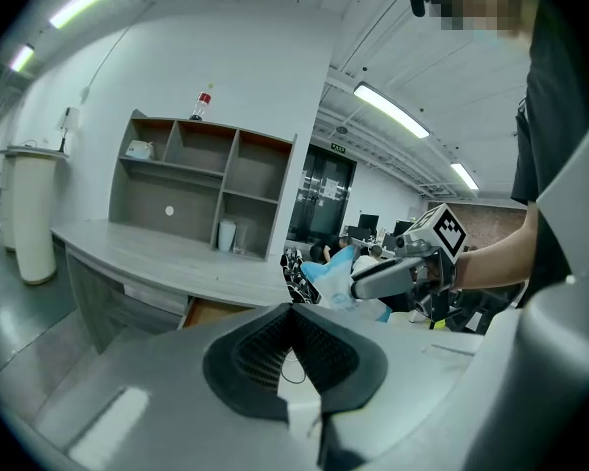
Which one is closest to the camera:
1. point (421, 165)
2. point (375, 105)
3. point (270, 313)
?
point (270, 313)

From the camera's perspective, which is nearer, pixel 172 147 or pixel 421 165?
pixel 172 147

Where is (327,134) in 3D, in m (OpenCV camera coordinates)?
(0.736, -2.218, 2.907)

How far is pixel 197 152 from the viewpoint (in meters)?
0.636

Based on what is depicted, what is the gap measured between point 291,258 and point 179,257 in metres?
1.678

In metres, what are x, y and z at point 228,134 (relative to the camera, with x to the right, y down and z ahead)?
(-0.317, -0.488, 0.609)

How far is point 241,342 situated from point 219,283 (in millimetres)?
417

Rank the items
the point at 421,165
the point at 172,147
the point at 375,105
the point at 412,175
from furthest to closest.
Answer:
the point at 412,175
the point at 421,165
the point at 375,105
the point at 172,147

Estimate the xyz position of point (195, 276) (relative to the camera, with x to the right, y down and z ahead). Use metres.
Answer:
(-0.297, 0.125, 0.398)

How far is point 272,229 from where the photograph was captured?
670mm

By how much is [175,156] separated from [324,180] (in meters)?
3.346

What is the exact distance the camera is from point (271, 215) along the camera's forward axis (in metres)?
0.774

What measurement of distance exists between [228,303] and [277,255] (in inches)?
18.97

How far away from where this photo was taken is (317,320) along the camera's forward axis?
8.1 centimetres

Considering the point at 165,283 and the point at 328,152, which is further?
the point at 328,152

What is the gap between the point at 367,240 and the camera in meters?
2.927

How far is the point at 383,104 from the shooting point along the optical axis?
127.5 centimetres

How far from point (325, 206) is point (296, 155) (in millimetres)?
2990

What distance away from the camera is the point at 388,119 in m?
1.946

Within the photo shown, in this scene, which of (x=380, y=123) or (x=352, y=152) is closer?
(x=380, y=123)

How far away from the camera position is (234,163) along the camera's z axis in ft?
2.141

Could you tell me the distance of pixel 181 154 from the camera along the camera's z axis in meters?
0.616

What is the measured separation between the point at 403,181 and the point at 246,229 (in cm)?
488.1
